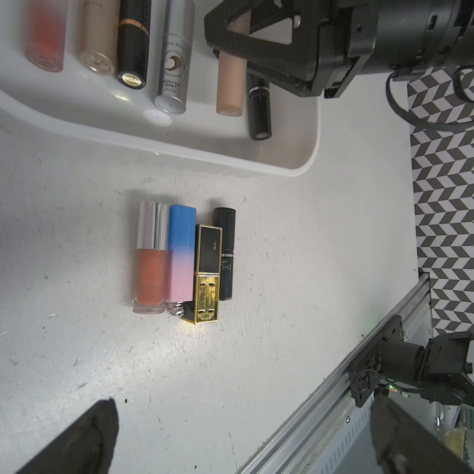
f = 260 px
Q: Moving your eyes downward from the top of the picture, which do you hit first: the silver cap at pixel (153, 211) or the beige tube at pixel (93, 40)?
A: the beige tube
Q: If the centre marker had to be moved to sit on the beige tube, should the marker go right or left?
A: left
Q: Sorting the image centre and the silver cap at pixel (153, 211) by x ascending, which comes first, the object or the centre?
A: the object
